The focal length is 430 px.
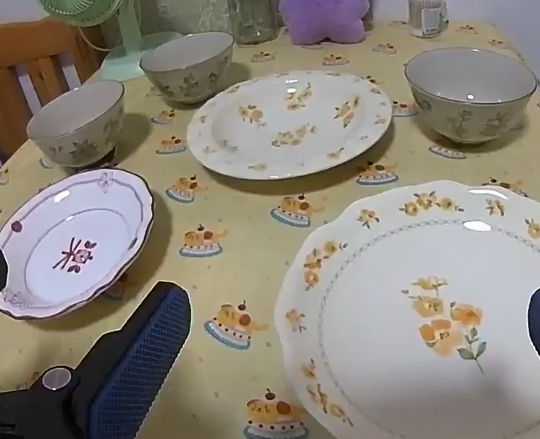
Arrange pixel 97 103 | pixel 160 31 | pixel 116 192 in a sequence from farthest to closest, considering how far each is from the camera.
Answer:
pixel 160 31
pixel 97 103
pixel 116 192

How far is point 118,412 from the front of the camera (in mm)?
81

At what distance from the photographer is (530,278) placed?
25.0cm

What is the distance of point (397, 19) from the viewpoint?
0.659m

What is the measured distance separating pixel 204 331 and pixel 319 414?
11.4 cm

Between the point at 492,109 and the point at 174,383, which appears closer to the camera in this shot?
the point at 174,383

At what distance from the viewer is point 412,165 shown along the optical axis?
373mm

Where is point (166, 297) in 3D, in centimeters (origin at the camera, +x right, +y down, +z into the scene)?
(-2.7, 2.0, 10.9)

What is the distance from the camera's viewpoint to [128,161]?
468 millimetres

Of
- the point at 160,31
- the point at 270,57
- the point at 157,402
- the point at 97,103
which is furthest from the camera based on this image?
the point at 160,31

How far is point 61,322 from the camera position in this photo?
0.315 metres

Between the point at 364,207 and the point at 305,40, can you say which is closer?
the point at 364,207

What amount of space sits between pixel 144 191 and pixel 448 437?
297 millimetres

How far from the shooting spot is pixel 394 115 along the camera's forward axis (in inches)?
17.33

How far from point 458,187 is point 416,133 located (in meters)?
0.132

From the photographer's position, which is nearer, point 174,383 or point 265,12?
point 174,383

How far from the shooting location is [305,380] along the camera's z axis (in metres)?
0.219

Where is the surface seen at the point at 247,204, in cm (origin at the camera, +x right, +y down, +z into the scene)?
(-2.0, -1.2, 37.7)

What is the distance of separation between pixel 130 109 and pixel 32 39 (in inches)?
18.85

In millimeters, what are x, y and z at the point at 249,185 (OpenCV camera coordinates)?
(-19, -30, 396)

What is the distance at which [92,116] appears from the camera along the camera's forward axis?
483mm

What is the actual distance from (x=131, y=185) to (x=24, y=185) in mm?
205

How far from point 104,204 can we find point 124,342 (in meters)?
0.331
